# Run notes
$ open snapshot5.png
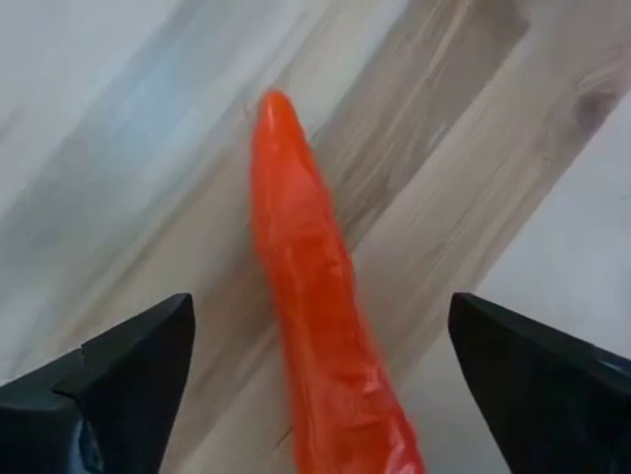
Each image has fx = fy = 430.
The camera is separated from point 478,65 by 0.144m.
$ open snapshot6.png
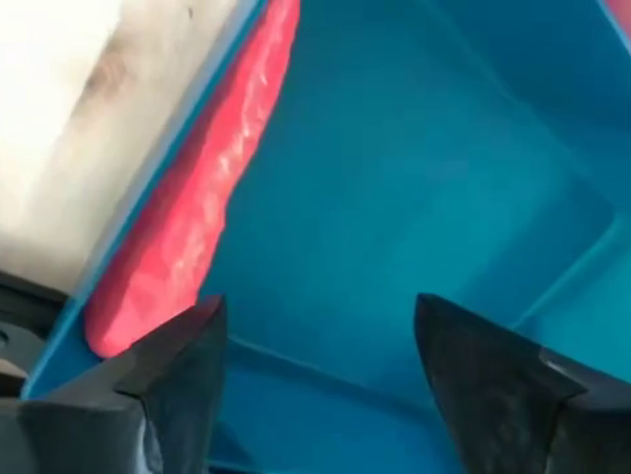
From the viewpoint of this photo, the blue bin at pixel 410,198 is 0.208m away.
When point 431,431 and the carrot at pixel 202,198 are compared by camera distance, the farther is point 431,431.
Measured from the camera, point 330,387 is 0.245m away.
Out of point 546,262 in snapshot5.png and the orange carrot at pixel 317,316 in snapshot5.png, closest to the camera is the orange carrot at pixel 317,316 in snapshot5.png.
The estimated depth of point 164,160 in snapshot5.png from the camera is 0.122m.
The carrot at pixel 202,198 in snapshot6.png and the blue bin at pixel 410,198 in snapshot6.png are 0.109m apart.
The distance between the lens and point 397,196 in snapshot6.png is 0.206m.
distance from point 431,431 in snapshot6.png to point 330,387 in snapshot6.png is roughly 0.079m
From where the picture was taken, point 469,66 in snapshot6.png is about 0.182m away.
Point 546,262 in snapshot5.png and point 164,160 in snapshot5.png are 0.136m apart.
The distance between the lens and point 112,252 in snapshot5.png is 0.121m.
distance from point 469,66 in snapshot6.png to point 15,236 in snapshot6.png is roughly 0.197m
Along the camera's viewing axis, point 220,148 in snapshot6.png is 0.132m out.
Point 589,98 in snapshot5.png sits 0.156m from the camera.
